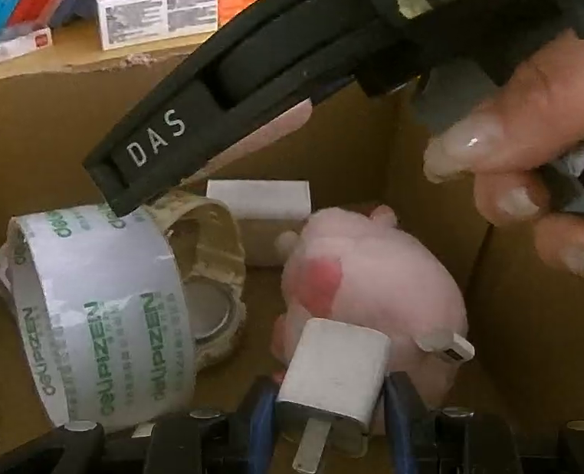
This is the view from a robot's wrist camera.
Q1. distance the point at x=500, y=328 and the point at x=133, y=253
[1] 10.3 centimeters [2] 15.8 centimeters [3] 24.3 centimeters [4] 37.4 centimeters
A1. 2

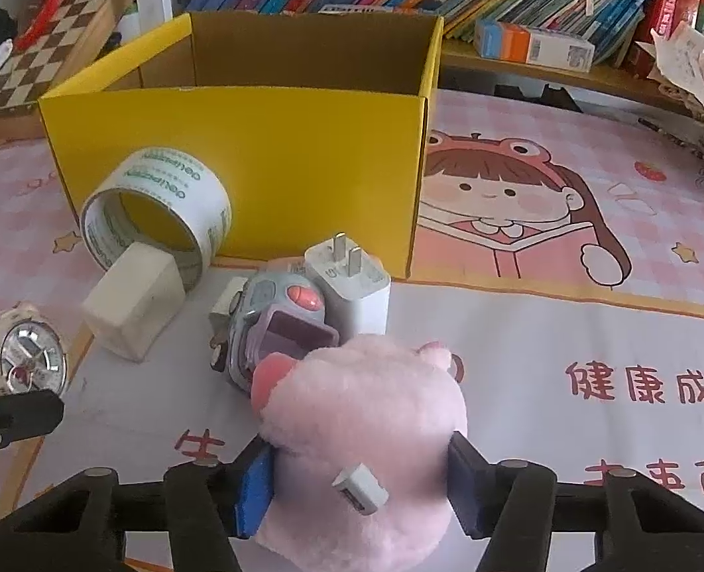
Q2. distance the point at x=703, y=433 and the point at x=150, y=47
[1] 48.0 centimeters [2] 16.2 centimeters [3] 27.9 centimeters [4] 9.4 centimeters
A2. 1

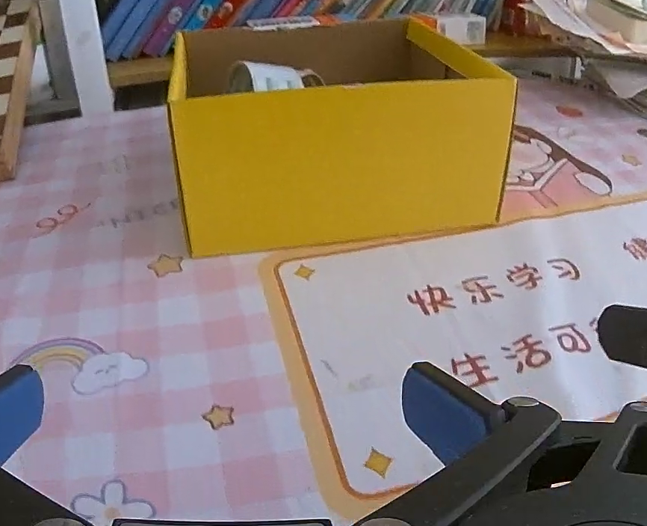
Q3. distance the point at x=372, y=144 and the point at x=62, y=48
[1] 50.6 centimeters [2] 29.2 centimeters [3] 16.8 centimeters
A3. 1

